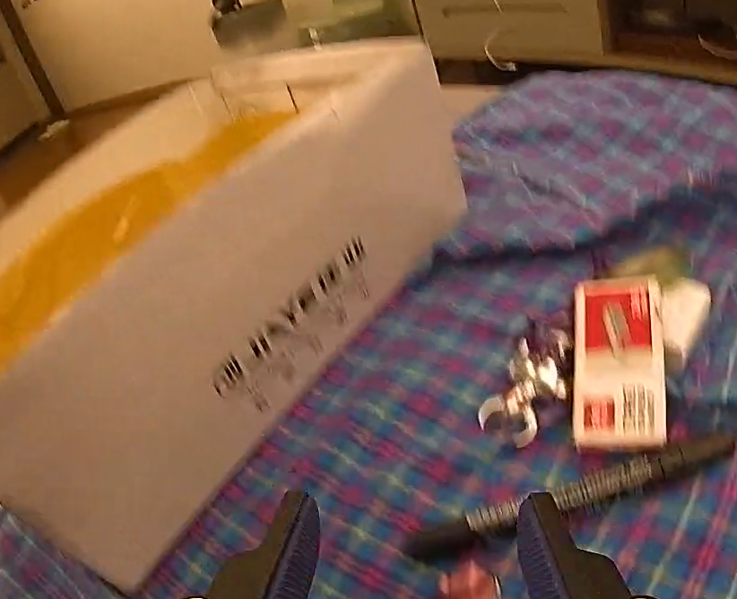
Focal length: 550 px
What is the distance between the camera and point (49, 53), in inches?
Answer: Around 160.1 inches.
What is the distance between the camera and the black marker pen seen at (574, 494), in inches?
Answer: Around 7.3 inches.
What is the distance between the camera and the red-and-white staple box seen at (618, 375), in inches?
Answer: Around 8.0 inches.
What is the distance between the camera and point (403, 90), in inches?
Answer: Around 11.0 inches.
What is the distance between the camera and point (63, 17), in inches?
Answer: Around 138.3 inches.
What is the distance between the camera and point (421, 449), in inches?
Answer: Around 9.3 inches.
How much distance separates the camera from point (656, 562), in inches?
Answer: Its depth is about 6.3 inches.
Give the depth of point (28, 131) relative to the camera. (Unit: inches)
Answer: Its depth is about 184.1 inches.
